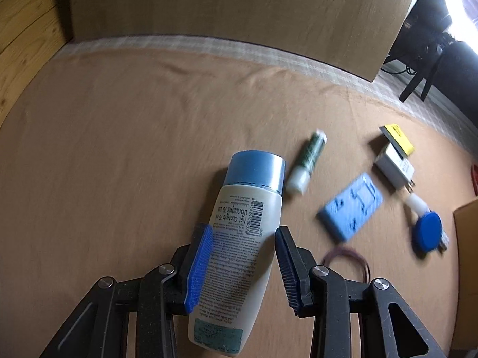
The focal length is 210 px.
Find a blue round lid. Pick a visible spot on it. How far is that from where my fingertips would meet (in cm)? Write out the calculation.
Where the fingertips would meet: at (243, 230), depth: about 13.1 cm
Blue round lid: at (251, 168), depth: about 14.5 cm
Ahead = object depth - fingertip depth = 14.5 - 13.1 = 1.4 cm
Right of the fingertips: about 0.5 cm
Down from the fingertips: about -4.0 cm
Straight-line distance = sqrt(ahead^2 + right^2 + down^2) = sqrt(1.4^2 + 0.5^2 + (-4.0)^2) = 4.3 cm
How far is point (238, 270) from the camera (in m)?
0.12
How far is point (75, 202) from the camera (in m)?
0.14
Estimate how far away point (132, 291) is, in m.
0.07
